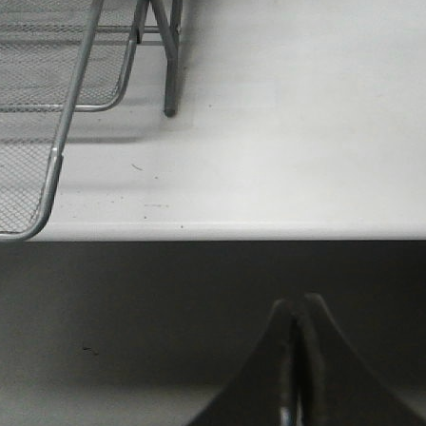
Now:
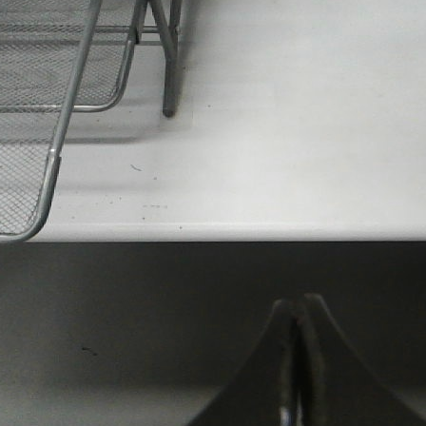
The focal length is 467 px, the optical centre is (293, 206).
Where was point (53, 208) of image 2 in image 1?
[55, 207]
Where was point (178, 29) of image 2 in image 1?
[179, 29]
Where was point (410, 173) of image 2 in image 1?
[411, 172]
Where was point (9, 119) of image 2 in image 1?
[11, 118]
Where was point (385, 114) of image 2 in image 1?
[386, 114]
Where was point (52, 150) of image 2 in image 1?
[54, 149]
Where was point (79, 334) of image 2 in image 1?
[80, 334]
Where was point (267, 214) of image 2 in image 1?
[268, 213]
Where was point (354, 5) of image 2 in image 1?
[354, 5]
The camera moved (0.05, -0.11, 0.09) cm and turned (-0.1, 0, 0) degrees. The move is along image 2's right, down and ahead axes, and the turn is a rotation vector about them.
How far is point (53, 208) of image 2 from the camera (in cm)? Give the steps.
Same point in image 1: (55, 207)
Lens distortion: small
Corrected for the turn = (55, 207) rotated by (0.1, 0, 0) degrees = (55, 206)
Parallax in x = 55 − 53 = 2 px, too small to triangulate
Estimated depth ≈ 39.3 cm
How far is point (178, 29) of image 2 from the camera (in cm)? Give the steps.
Same point in image 1: (179, 29)
Lens distortion: small
Corrected for the turn = (179, 29) rotated by (0.1, 0, 0) degrees = (179, 28)
Parallax in x = 179 − 178 = 1 px, too small to triangulate
Estimated depth ≈ 46.7 cm
